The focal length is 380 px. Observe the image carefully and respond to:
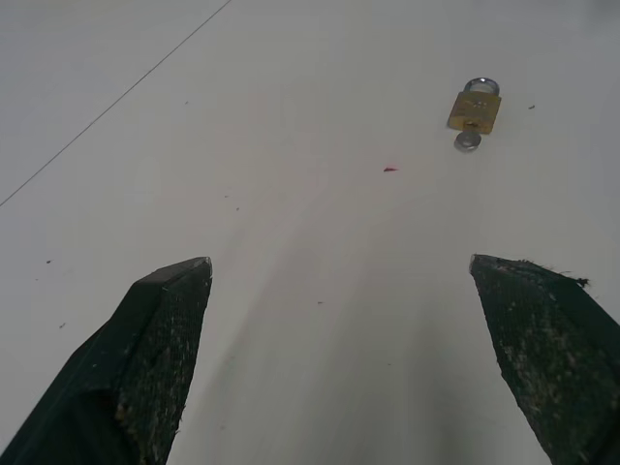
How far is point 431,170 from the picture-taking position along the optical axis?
0.199 metres

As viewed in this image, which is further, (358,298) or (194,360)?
(358,298)

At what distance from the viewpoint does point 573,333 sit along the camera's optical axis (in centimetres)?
6.5

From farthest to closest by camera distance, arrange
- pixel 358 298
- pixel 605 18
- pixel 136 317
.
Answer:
pixel 605 18
pixel 358 298
pixel 136 317

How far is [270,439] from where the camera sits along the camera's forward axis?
0.441ft

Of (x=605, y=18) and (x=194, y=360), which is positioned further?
(x=605, y=18)

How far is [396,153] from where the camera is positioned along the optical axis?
209 mm

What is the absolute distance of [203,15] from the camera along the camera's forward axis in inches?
13.23

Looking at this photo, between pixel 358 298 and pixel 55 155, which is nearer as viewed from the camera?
pixel 358 298

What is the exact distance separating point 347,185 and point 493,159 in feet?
0.253

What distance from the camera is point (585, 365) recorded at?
0.062 meters

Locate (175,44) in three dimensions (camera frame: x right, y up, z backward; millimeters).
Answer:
(-111, 158, -313)

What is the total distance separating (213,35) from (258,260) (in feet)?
0.745

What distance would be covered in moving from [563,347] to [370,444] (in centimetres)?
8.5

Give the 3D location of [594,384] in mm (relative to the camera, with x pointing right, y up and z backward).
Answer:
(45, -24, -60)

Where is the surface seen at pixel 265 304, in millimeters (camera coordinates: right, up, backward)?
(-19, -31, -167)

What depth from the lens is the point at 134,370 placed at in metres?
0.061

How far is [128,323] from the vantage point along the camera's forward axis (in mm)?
66

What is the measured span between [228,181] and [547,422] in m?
0.178

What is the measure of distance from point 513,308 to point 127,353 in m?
0.077

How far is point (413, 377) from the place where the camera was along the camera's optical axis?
0.138 meters

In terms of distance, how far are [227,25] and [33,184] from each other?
0.196 m

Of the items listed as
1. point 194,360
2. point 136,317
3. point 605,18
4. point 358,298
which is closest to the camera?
point 136,317
